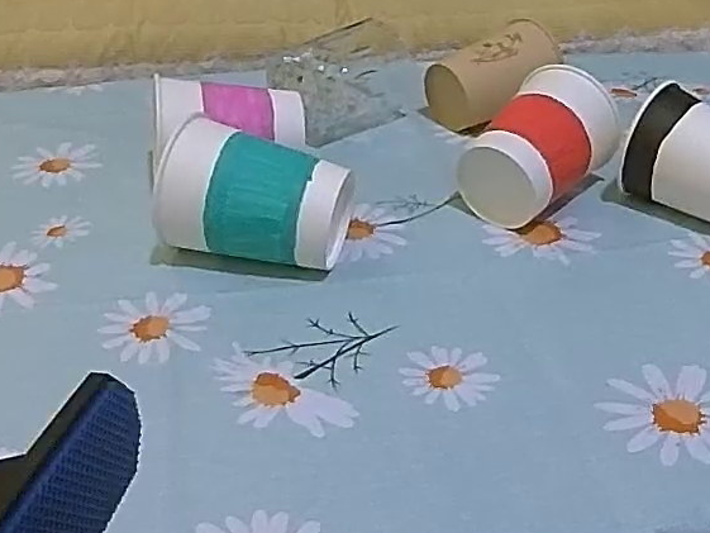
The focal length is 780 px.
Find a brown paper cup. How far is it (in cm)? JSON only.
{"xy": [468, 85], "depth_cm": 53.4}
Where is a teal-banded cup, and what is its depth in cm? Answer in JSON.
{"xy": [230, 193], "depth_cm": 37.1}
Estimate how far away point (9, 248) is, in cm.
39.6
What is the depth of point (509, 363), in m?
0.344
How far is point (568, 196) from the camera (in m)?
0.485
